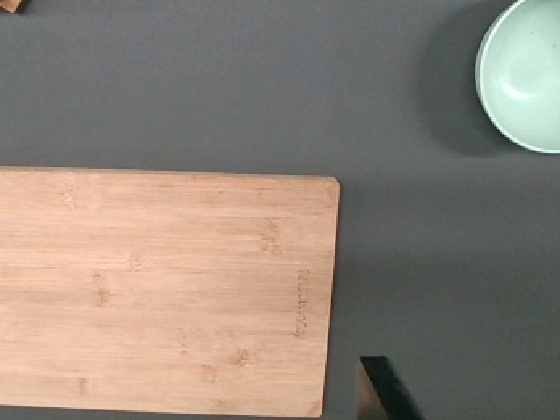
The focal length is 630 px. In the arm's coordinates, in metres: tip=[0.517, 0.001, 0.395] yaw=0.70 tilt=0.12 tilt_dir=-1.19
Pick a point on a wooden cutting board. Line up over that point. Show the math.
Wooden cutting board: at (145, 292)
Where the gripper would land: (222, 143)
Gap right in the image ≈ -0.073 m
Gap up in the image ≈ -0.137 m
Image right, in the arm's axes = (cos(yaw), sin(yaw)) = (cos(0.70), sin(0.70)) = (0.765, 0.644)
Image up, in the arm's axes = (-sin(yaw), cos(yaw)) = (-0.644, 0.765)
Move = gap right × image right + gap up × image up = -0.073 × (0.765, 0.644) + (-0.137) × (-0.644, 0.765) = (0.032, -0.152) m
Target = tip + move = (0.517, 0.001) + (0.032, -0.152) = (0.549, -0.151) m
Distance to move = √(0.032² + (-0.152)²) = 0.155 m
Already lined up (within 0.02 m)? 0.155 ≥ 0.02, so no
